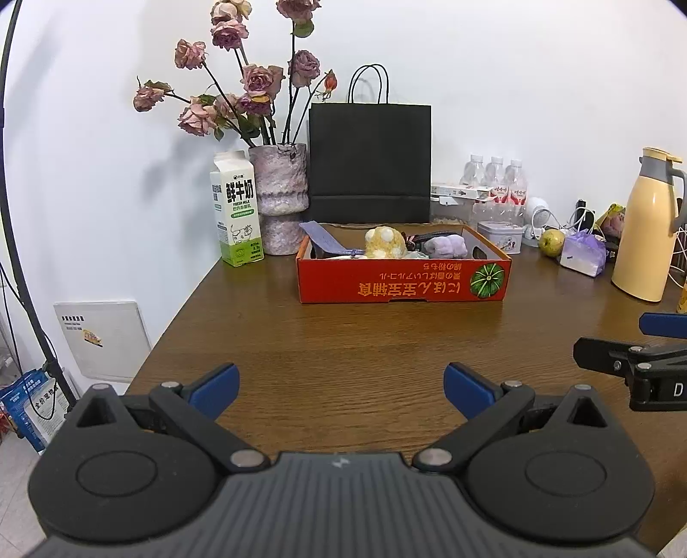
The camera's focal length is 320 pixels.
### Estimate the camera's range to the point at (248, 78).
about 451 mm

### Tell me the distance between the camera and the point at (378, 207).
about 657 mm

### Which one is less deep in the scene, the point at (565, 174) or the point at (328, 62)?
the point at (328, 62)

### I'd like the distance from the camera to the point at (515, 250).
about 688 mm

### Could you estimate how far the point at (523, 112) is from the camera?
about 672 mm

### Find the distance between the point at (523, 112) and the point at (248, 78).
about 699 mm

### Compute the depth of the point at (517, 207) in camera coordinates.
about 730 mm

